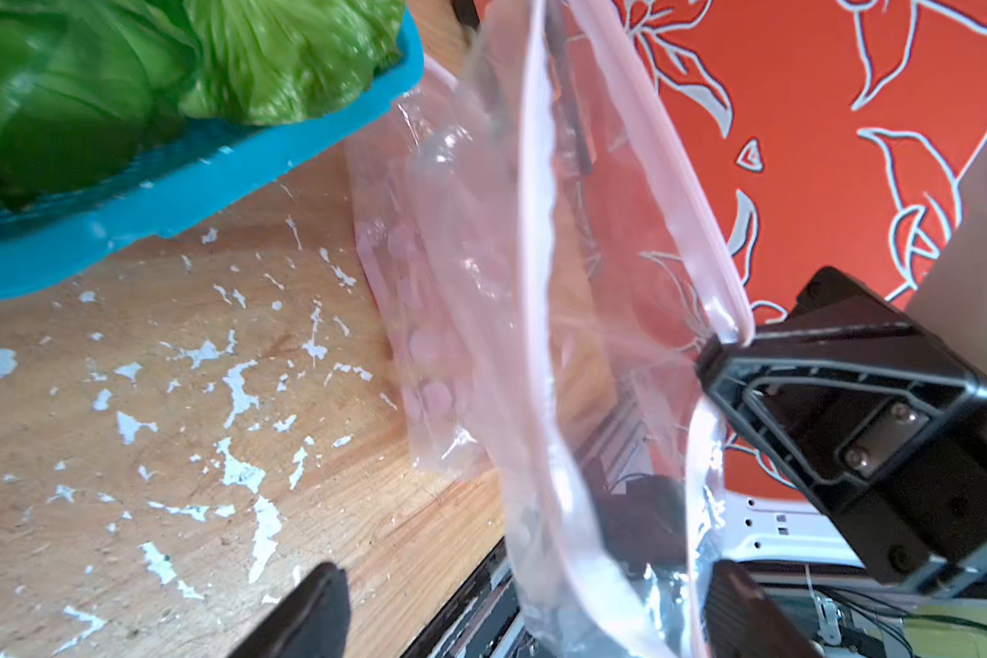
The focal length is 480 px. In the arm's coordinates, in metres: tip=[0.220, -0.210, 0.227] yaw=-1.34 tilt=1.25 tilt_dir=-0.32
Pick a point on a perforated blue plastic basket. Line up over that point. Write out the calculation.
Perforated blue plastic basket: at (4, 254)
Where the gripper would land: (88, 578)
Gap right in the image ≈ -0.075 m
Gap up in the image ≈ 0.067 m
Image right, in the arm's axes = (cos(yaw), sin(yaw)) = (cos(-1.34), sin(-1.34)) = (0.229, -0.973)
Image up, in the arm's axes = (-sin(yaw), cos(yaw)) = (0.973, 0.229)
Move = gap right × image right + gap up × image up = -0.075 × (0.229, -0.973) + 0.067 × (0.973, 0.229) = (0.048, 0.088) m
Goal = tip + move = (0.220, -0.210) + (0.048, 0.088) = (0.268, -0.122) m
Distance to move = √(0.048² + 0.088²) = 0.100 m
Lined up already (within 0.02 m)? 0.100 ≥ 0.02, so no
